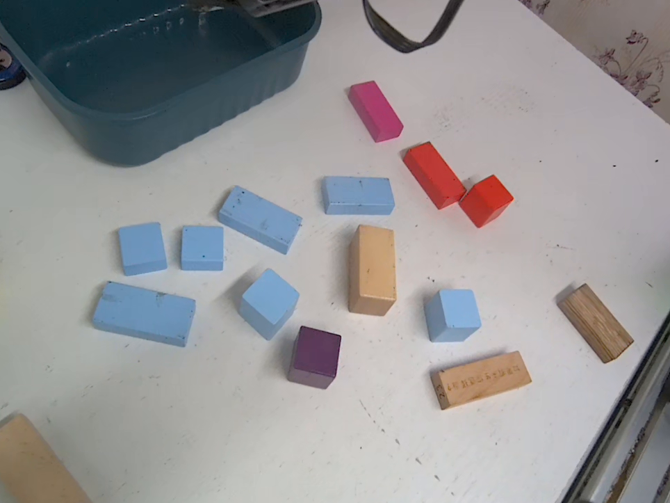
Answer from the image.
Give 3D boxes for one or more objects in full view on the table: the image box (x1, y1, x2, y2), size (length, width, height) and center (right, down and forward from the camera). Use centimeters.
purple cube: [288, 326, 341, 389]; [3.0, 3.0, 2.9]; [-1.6, 7.2, 32.4] cm
wooden block: [348, 225, 397, 316]; [6.0, 3.1, 2.9]; [2.5, 1.7, 36.9] cm
wooden block: [559, 284, 632, 362]; [5.7, 3.0, 1.5]; [22.3, 6.0, 40.5] cm

